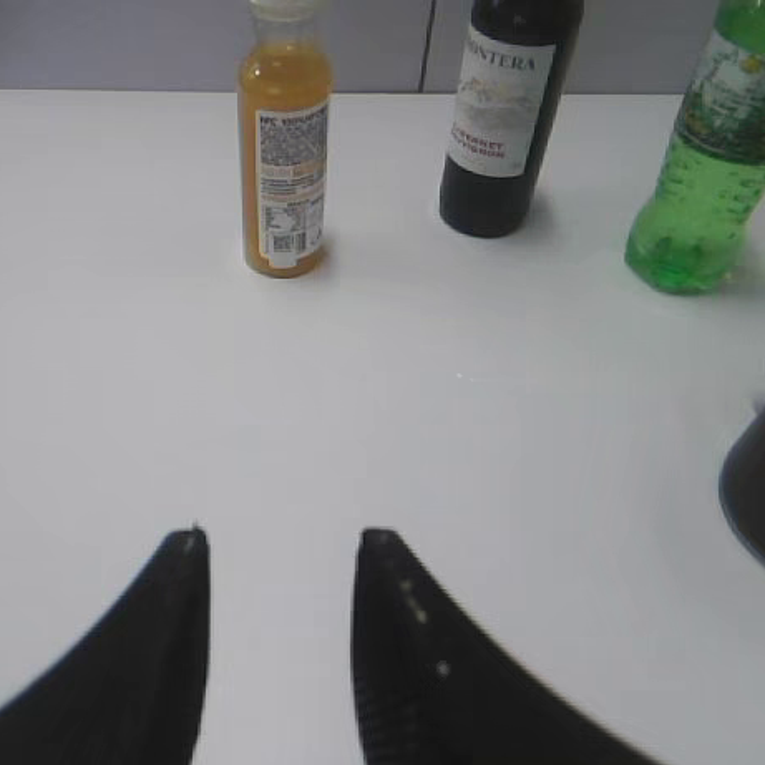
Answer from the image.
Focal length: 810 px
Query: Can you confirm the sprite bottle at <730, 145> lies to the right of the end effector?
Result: Yes
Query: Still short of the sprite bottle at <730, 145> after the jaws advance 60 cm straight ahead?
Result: No
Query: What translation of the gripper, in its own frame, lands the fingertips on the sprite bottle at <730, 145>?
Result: 22.7 cm to the right / 3.7 cm up / 32.2 cm forward
